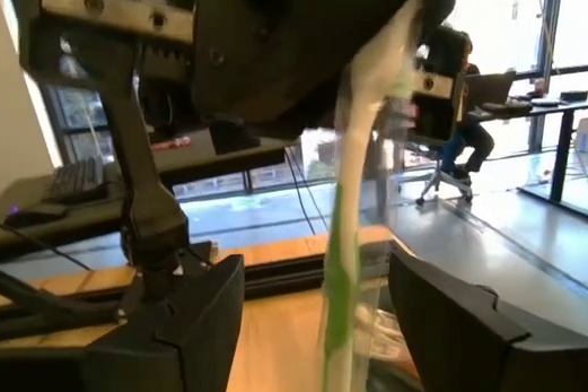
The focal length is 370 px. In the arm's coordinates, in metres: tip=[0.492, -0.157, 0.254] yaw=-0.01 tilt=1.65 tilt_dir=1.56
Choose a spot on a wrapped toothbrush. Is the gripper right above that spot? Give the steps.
Wrapped toothbrush: at (354, 203)
Going straight down, the gripper lands: below the image
Offset right in the image ≈ 0.009 m
Offset up in the image ≈ -0.009 m, ignoring height (the point only appears above the landing spot because of the viewpoint)
Image right, in the arm's axes = (cos(yaw), sin(yaw)) = (cos(-0.01), sin(-0.01)) = (1.000, -0.010)
Image up, in the arm's axes = (-sin(yaw), cos(yaw)) = (0.010, 1.000)
Move = offset right × image right + offset up × image up = 0.009 × (1.000, -0.010) + (-0.009) × (0.010, 1.000) = (0.009, -0.009) m
Goal = tip + move = (0.492, -0.157) + (0.009, -0.009) = (0.501, -0.166) m
Distance to move = √(0.009² + (-0.009)²) = 0.013 m
Lined up (within 0.02 m)? 0.013 < 0.02, so yes
